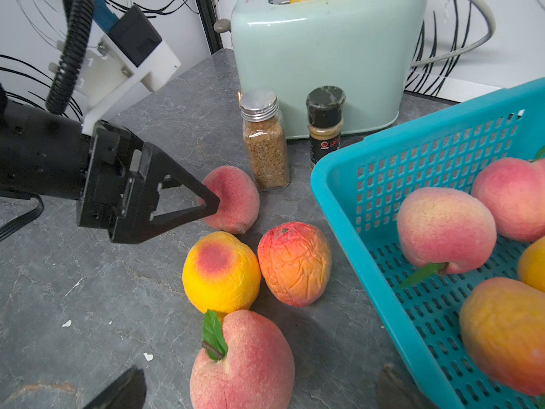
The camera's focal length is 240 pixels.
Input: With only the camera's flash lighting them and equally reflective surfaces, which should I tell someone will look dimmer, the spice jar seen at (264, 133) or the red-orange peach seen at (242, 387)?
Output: the spice jar
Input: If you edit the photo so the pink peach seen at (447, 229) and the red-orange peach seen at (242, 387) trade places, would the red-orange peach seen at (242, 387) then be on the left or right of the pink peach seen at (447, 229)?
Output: right
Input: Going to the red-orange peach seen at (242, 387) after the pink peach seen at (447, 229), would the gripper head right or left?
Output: left
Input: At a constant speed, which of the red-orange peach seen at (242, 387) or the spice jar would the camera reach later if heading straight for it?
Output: the spice jar
